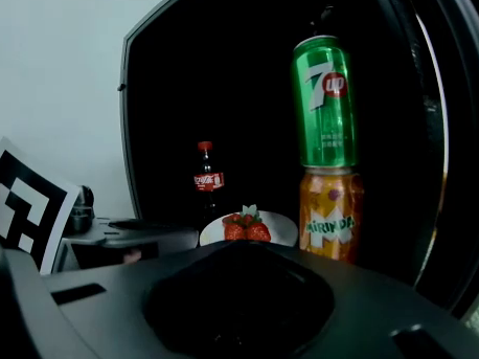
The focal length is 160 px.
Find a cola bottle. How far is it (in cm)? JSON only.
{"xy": [209, 180], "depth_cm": 28.0}
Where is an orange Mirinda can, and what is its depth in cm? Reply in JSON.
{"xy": [333, 194], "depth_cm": 11.0}
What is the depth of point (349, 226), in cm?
10.8
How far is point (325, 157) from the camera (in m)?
0.109
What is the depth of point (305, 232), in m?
0.131
